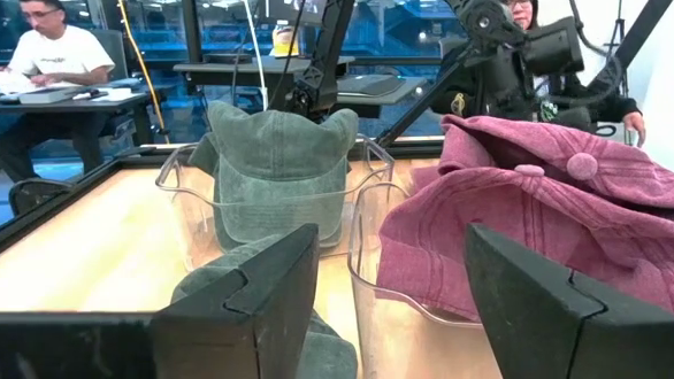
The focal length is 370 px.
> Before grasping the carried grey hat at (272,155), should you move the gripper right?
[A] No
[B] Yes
[A]
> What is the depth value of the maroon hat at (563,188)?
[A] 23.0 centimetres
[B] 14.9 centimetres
[A]
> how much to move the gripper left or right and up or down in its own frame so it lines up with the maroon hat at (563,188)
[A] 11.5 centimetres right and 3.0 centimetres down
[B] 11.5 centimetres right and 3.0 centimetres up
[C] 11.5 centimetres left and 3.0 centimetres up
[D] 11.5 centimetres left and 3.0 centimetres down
[A]
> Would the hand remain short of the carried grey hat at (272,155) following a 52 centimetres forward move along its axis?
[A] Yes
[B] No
[B]
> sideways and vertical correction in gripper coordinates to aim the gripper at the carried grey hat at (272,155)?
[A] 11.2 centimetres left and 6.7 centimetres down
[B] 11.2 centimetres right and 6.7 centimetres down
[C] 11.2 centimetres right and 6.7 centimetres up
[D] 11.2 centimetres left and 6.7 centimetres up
[A]
